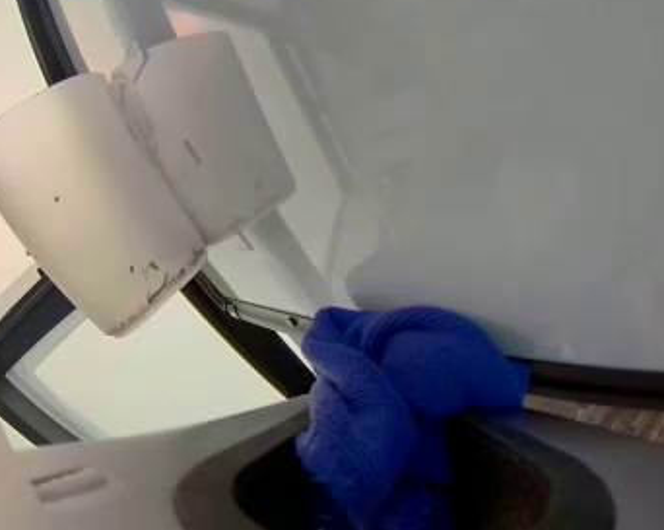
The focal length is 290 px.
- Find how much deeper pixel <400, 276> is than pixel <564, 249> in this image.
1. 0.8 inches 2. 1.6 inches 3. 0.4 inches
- 2.
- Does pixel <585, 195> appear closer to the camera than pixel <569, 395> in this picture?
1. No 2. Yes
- 2.
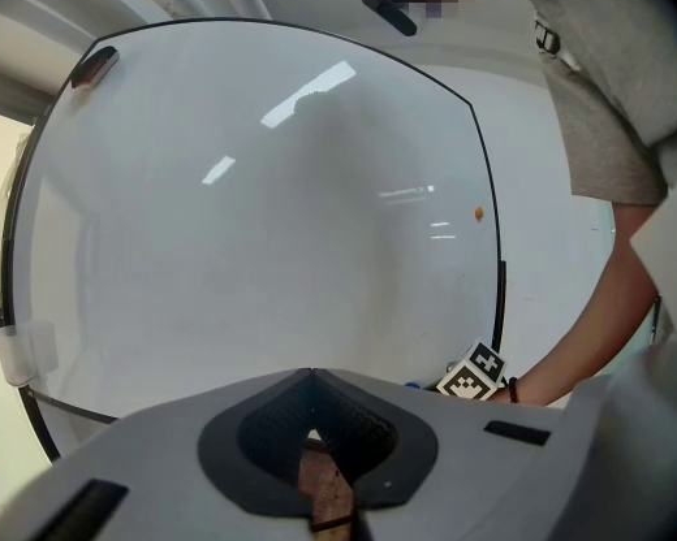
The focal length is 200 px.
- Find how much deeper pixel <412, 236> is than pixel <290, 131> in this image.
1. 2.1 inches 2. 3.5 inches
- 2.
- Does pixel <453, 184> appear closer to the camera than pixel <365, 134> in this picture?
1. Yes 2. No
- 2.
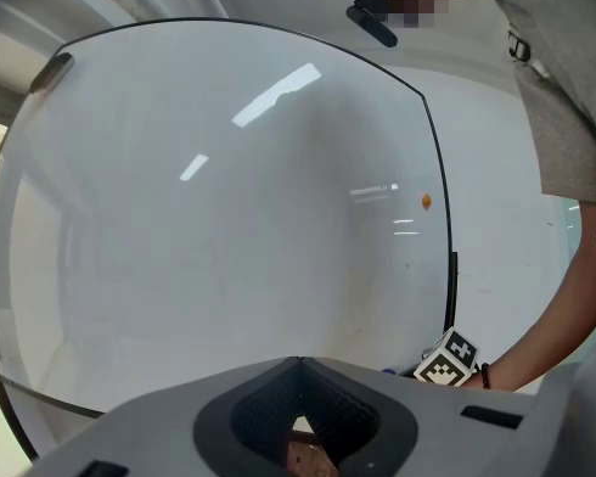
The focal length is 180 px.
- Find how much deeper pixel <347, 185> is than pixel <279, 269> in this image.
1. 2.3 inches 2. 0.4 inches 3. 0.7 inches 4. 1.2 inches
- 1.
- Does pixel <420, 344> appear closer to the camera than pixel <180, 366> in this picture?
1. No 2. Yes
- 1.
